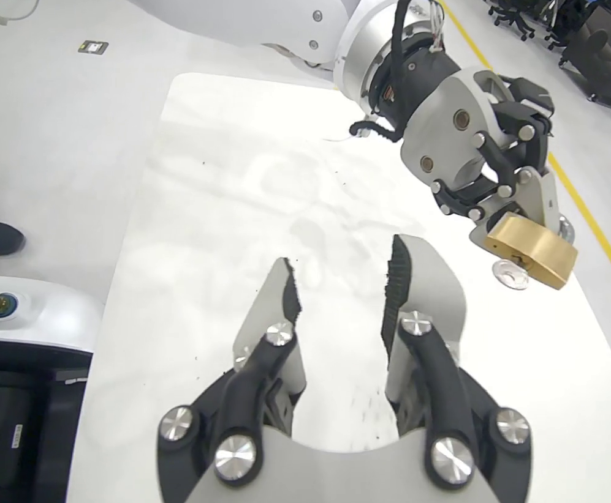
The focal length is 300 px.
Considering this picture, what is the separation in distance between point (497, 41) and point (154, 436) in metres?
4.352

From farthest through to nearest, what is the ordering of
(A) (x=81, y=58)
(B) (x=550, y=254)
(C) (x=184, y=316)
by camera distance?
(A) (x=81, y=58), (C) (x=184, y=316), (B) (x=550, y=254)

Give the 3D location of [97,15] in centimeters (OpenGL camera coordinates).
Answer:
(-141.3, 160.0, -195.4)

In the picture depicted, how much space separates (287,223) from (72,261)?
102.8 centimetres

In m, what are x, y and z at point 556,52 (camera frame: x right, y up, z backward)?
(3.171, 2.550, -3.268)

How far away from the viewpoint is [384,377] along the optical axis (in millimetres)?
279

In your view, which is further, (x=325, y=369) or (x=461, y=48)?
(x=461, y=48)

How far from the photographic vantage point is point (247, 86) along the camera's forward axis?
1.664 feet

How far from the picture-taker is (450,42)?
101.63 inches

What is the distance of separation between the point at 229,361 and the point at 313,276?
0.126 metres

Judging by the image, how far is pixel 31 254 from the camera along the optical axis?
1.023 m

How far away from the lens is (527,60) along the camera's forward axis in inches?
112.93

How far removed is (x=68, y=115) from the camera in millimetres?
1409

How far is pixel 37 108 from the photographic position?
1.423 meters

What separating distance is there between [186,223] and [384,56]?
27.1 cm

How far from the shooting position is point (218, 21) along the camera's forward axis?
20.1cm

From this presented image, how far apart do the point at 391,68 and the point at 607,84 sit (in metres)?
4.157

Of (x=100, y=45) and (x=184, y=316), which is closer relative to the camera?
(x=184, y=316)

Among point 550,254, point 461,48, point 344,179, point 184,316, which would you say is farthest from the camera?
point 461,48

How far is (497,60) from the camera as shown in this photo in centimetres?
266.3

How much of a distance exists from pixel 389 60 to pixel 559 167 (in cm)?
242.5

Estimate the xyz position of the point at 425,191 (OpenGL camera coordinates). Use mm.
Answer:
(184, 92, -434)

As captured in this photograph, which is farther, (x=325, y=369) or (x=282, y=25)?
(x=325, y=369)
